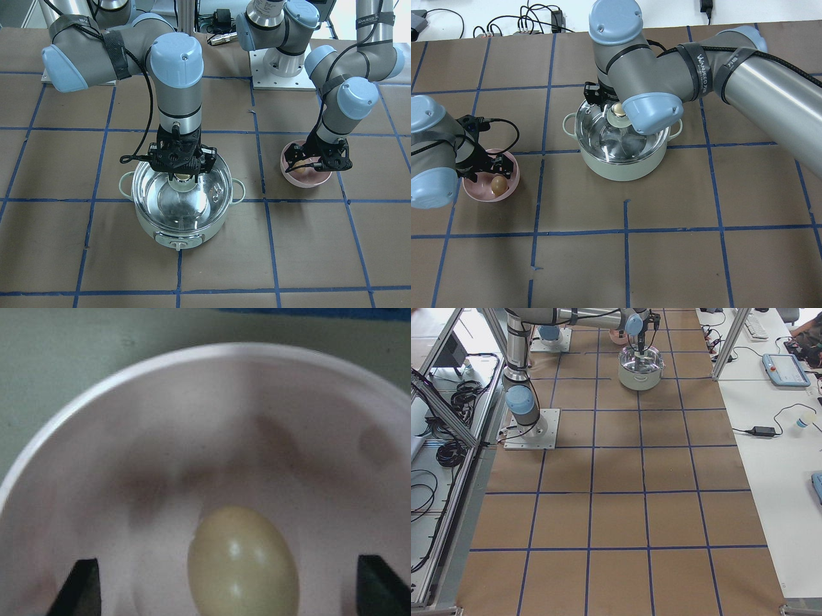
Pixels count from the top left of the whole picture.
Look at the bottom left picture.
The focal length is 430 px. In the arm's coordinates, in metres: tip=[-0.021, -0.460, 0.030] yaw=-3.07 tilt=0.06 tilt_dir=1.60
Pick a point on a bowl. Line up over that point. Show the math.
Bowl: at (125, 433)
Where the gripper would land: (224, 569)
Error right in the image ≈ -0.037 m
Error up in the image ≈ 0.051 m
Image right, in the arm's axes = (cos(yaw), sin(yaw)) = (cos(-3.07), sin(-3.07)) = (-0.997, -0.072)
Image up, in the arm's axes = (-sin(yaw), cos(yaw)) = (0.072, -0.997)
Move = error right × image right + error up × image up = -0.037 × (-0.997, -0.072) + 0.051 × (0.072, -0.997) = (0.041, -0.048) m
New position = tip + move = (-0.021, -0.460) + (0.041, -0.048) = (0.020, -0.508) m
Distance to move = √(0.041² + (-0.048)²) = 0.063 m
Already lined up (within 0.02 m)? 0.063 ≥ 0.02, so no
